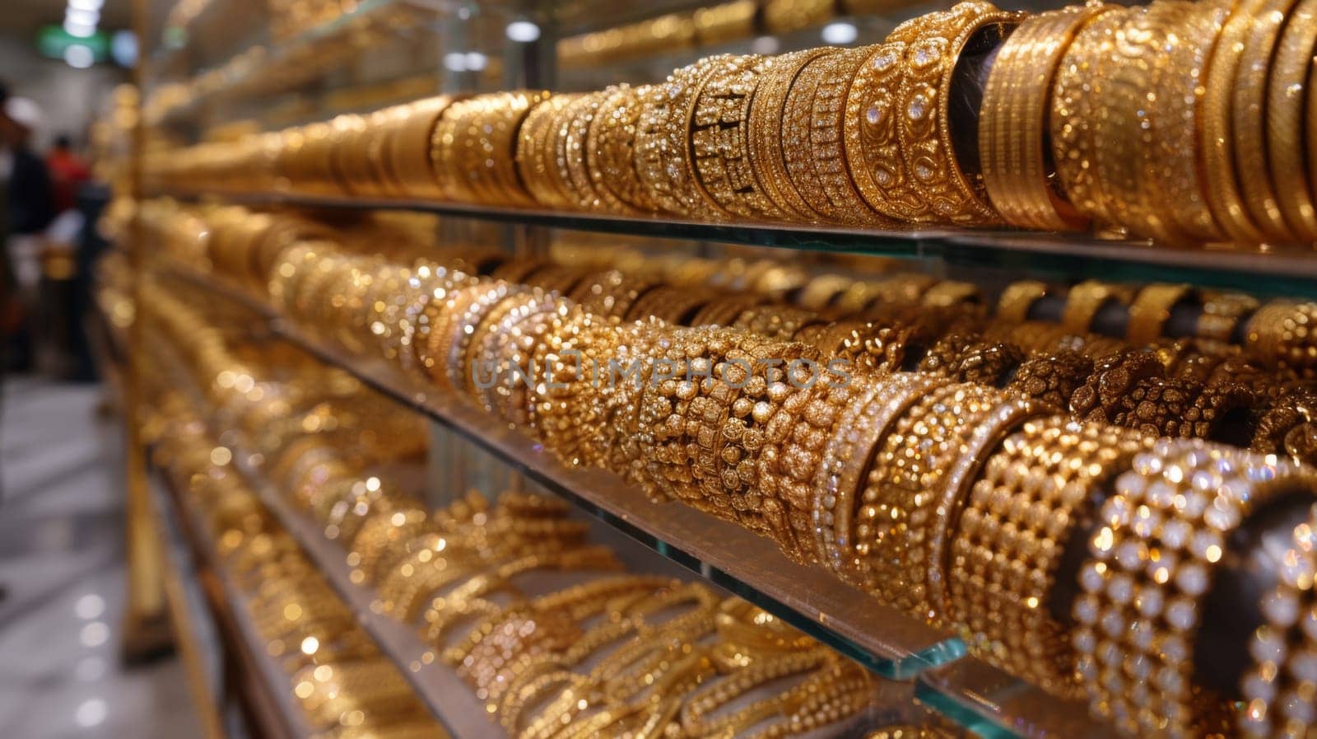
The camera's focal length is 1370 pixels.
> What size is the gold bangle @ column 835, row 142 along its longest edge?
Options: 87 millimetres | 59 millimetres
59 millimetres
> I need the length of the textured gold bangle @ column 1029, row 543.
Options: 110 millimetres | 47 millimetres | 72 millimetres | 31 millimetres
72 millimetres
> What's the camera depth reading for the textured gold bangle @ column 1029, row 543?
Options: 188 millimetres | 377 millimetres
377 millimetres
